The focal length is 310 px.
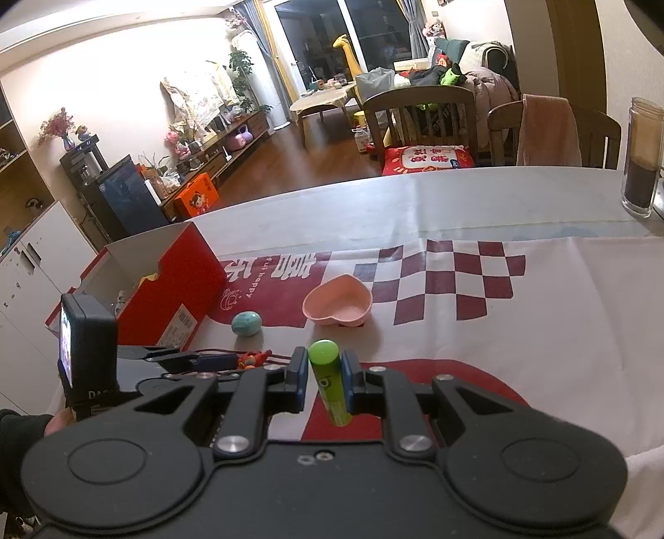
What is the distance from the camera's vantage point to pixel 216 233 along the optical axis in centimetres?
59.8

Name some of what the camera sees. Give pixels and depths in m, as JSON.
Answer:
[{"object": "green tube", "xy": [328, 381], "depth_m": 0.130}]

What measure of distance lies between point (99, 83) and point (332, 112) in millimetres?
3161

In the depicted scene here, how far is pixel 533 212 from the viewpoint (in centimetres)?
35.7

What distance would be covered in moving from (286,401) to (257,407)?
2.4 centimetres

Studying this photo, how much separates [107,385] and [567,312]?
394mm

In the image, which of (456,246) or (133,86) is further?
(133,86)

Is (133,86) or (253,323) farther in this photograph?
(133,86)

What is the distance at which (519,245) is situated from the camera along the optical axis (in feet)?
1.056

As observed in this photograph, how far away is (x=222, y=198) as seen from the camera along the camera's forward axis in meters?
2.891

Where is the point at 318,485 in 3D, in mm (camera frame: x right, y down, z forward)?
(-1, 35, 46)

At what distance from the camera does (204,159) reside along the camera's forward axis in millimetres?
2960

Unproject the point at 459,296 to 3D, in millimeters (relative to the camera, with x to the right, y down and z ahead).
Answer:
(134, 13, 293)

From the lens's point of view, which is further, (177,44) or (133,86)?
(177,44)

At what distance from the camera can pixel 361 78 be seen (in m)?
1.983

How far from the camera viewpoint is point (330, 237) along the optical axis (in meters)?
0.454

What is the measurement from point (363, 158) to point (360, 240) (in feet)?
7.740

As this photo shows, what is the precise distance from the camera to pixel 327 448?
5.7cm
